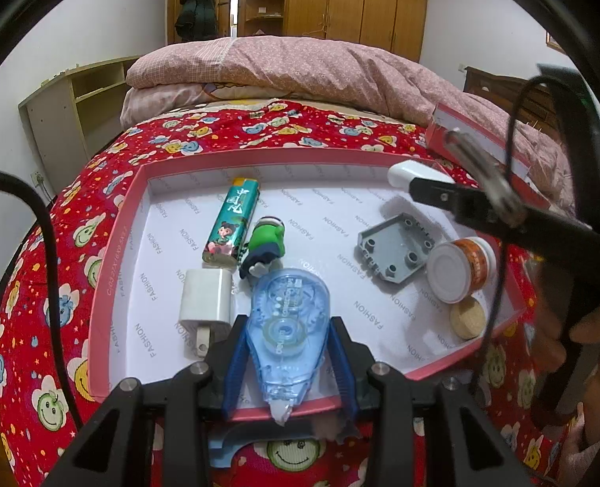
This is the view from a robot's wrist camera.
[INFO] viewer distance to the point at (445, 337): 13.4 centimetres
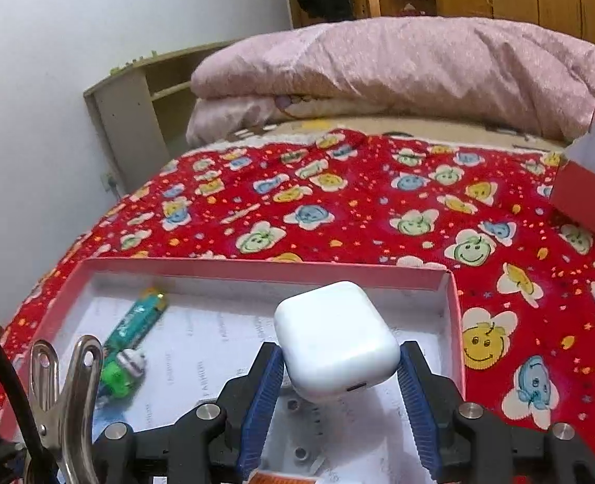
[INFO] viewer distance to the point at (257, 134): 61.0 centimetres
